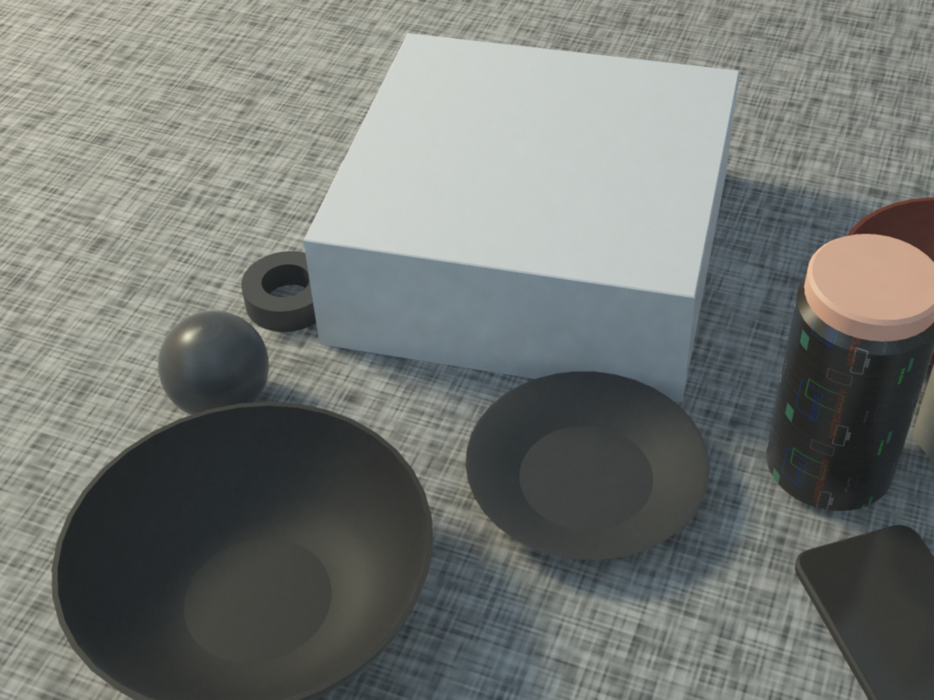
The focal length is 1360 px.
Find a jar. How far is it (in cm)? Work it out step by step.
Position in the image: (852, 371)
Edges: (784, 358), (922, 386)
Size in the image = sqrt((922 - 784)^2 + (386 - 358)^2) = 141 px
True size ≈ 7.2 cm
Distance = focal length * true size / size in the image = 1360 * 7.2 / 141 = 69.4 cm
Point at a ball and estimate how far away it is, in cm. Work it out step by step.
Position in the image: (212, 362)
Edges: (158, 370), (266, 349)
Size in the image = sqrt((266 - 158)^2 + (370 - 349)^2) = 110 px
True size ≈ 6.4 cm
Distance = focal length * true size / size in the image = 1360 * 6.4 / 110 = 79.1 cm
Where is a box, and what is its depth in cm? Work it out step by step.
Position in the image: (526, 212)
Edges: (336, 176), (713, 237)
Size in the image = sqrt((713 - 336)^2 + (237 - 176)^2) = 382 px
True size ≈ 23.8 cm
Distance = focal length * true size / size in the image = 1360 * 23.8 / 382 = 84.7 cm
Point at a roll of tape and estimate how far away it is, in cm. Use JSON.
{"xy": [272, 279], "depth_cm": 91.3}
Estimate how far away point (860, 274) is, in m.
0.689
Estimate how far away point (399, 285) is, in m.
0.824
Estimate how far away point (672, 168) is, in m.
0.853
